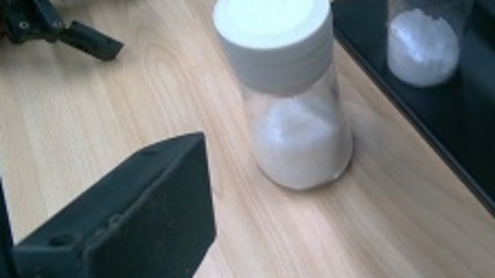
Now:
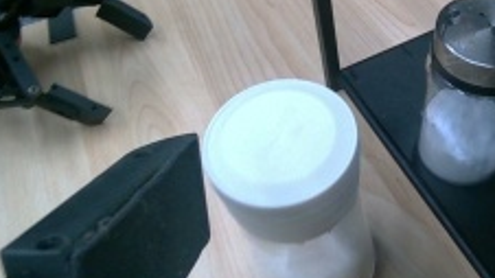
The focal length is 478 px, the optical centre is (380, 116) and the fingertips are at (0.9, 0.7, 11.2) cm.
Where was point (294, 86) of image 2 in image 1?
out of view
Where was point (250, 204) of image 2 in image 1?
[248, 47]
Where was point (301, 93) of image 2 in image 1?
out of view
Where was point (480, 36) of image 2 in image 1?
out of view
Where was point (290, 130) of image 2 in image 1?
[278, 1]
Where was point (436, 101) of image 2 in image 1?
[399, 16]
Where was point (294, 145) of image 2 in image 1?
[281, 10]
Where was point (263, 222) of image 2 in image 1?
[258, 66]
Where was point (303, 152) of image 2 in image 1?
[288, 14]
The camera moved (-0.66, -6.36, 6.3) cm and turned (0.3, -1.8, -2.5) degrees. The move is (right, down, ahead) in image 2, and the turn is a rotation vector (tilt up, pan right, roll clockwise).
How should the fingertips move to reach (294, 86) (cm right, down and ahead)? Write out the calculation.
Same point in image 1: out of view, so can't triangulate
Depth: about 19.8 cm
Right of the camera = (x - centre x) * depth / focal length = (294 - 380) * 19.8 / 478 = -3.6 cm
Down from the camera = (y - centre y) * depth / focal length = (86 - 116) * 19.8 / 478 = -1.2 cm
Offset = (right, down, depth) - fingertips = (-3.6, -1.2, 19.8) - (0.9, 0.7, 11.2) = (-4.5, -1.9, 8.6) cm
Is that point where the fingertips would close? no
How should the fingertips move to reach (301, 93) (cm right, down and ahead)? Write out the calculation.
Same point in image 1: out of view, so can't triangulate
Depth: about 19.6 cm
Right of the camera = (x - centre x) * depth / focal length = (301 - 380) * 19.6 / 478 = -3.2 cm
Down from the camera = (y - centre y) * depth / focal length = (93 - 116) * 19.6 / 478 = -0.9 cm
Offset = (right, down, depth) - fingertips = (-3.2, -0.9, 19.6) - (0.9, 0.7, 11.2) = (-4.1, -1.6, 8.4) cm
Is that point where the fingertips would close? no
